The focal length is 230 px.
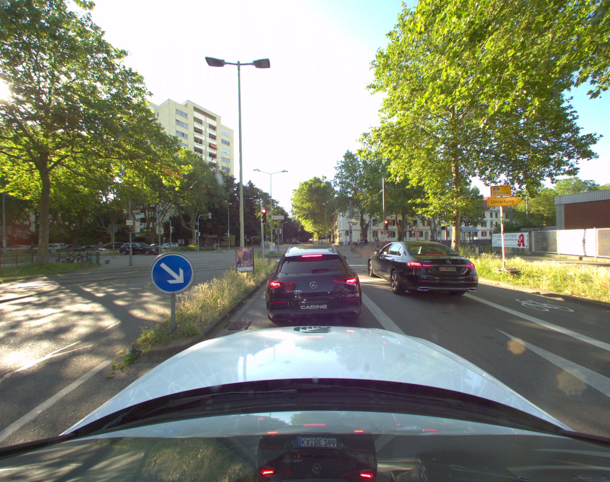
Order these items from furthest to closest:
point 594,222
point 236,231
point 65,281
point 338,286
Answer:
point 236,231
point 594,222
point 65,281
point 338,286

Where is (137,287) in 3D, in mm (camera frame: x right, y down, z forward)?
(-6291, 1729, 8349)

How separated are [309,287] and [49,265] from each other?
18551 millimetres

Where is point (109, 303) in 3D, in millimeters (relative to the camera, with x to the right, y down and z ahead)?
(-5399, 1689, 6161)

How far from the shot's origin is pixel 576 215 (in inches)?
769

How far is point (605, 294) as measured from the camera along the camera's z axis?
534 cm

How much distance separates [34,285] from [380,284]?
1342 centimetres

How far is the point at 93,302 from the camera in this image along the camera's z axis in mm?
6357

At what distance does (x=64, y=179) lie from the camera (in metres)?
15.6

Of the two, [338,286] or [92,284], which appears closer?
[338,286]

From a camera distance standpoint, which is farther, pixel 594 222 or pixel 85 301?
pixel 594 222

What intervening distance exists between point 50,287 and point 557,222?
34282 mm

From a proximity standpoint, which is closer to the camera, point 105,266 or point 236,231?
point 105,266

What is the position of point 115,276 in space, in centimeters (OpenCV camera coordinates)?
(-971, 180, 1144)

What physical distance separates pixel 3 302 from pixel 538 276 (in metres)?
16.9

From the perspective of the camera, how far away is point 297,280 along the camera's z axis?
3751 millimetres

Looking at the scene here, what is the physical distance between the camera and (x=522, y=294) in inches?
246

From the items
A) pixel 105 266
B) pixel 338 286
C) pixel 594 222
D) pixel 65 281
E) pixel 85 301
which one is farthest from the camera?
pixel 594 222

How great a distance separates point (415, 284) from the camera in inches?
212

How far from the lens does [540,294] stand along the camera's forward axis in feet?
20.4

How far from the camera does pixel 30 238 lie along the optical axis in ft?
231

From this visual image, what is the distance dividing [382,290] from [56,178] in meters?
23.2

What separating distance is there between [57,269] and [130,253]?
48.2 ft
